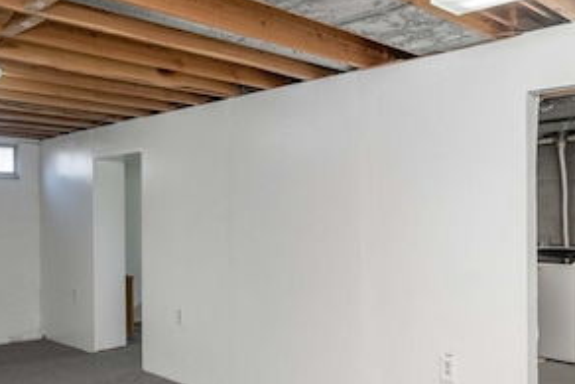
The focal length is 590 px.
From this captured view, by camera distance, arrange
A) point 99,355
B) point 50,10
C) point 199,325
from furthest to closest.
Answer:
point 99,355 → point 199,325 → point 50,10

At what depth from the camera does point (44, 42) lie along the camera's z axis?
128 inches

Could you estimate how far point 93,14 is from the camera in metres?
2.86

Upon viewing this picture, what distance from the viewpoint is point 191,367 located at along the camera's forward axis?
4829mm

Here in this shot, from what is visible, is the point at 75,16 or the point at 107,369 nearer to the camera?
the point at 75,16

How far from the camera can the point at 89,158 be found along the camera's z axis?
618 centimetres

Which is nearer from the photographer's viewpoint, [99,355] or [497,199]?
[497,199]

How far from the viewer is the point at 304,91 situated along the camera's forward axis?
3934 millimetres

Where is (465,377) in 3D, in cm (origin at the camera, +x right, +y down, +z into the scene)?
(95, 98, 299)

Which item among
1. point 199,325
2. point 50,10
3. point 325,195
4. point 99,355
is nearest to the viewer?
point 50,10

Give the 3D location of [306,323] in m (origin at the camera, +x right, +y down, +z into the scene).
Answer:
(0.14, 0.88, 3.86)

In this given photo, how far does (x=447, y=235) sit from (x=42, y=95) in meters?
3.22

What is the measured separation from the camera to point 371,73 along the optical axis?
3.51 m

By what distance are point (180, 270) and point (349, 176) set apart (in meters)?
1.99

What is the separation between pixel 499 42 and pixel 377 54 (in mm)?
848

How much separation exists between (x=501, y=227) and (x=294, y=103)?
172 centimetres

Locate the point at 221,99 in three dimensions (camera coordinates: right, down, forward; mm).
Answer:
(-496, -719, 4661)

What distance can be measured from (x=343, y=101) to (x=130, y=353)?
3.73 metres

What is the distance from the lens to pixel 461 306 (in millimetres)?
3014

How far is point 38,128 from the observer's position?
20.7 ft

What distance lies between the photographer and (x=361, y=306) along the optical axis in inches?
139

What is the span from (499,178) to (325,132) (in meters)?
1.26

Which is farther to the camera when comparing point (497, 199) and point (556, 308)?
point (556, 308)
